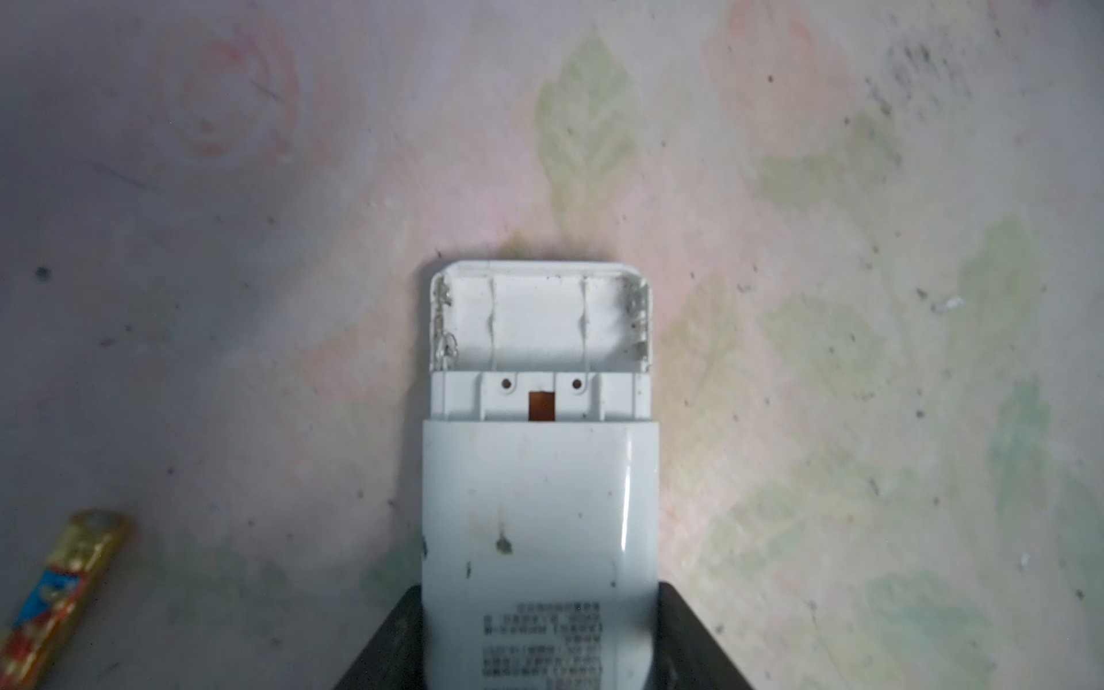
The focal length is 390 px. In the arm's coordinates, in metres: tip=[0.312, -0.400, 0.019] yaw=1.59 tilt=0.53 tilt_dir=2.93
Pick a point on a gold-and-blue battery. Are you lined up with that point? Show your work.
Gold-and-blue battery: at (94, 533)
Going straight down, the gripper lands at: (533, 601)
Error right in the image ≈ -0.097 m
Error up in the image ≈ 0.020 m
Image right, in the arm's axes = (cos(yaw), sin(yaw)) = (cos(1.59), sin(1.59)) = (-0.019, 1.000)
Image up, in the arm's axes = (-sin(yaw), cos(yaw)) = (-1.000, -0.019)
Move = error right · image right + error up · image up = -0.097 · (-0.019, 1.000) + 0.020 · (-1.000, -0.019) = (-0.018, -0.097) m
New position = tip + move = (0.312, -0.400) + (-0.018, -0.097) = (0.294, -0.497) m
Length of the move = √((-0.018)² + (-0.097)²) = 0.099 m
Lined up (within 0.02 m)? 0.099 ≥ 0.02, so no
